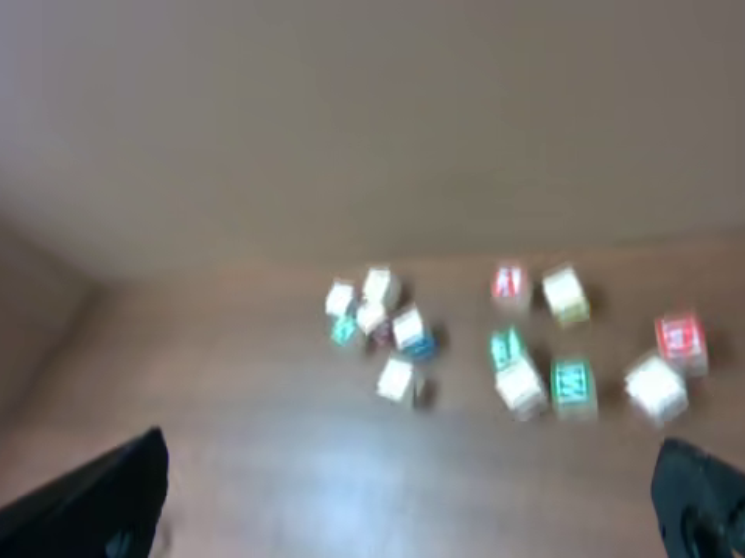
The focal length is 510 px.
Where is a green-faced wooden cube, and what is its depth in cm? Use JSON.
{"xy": [573, 380], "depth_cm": 39.5}
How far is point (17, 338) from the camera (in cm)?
87.7
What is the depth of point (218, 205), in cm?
62.8
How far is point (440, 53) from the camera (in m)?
0.375
